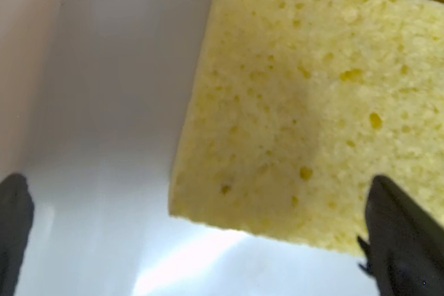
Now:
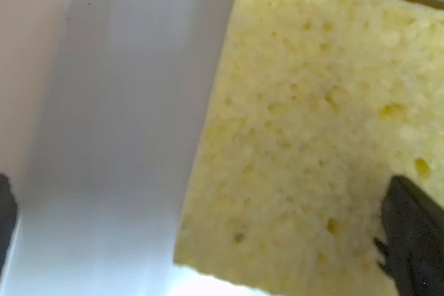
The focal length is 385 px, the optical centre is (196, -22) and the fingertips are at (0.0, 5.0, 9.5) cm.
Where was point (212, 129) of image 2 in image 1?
[201, 97]
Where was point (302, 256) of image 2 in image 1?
[279, 201]
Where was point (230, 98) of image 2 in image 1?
[216, 69]
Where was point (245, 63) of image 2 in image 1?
[229, 39]
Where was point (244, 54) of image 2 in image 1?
[228, 31]
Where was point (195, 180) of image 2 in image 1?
[186, 142]
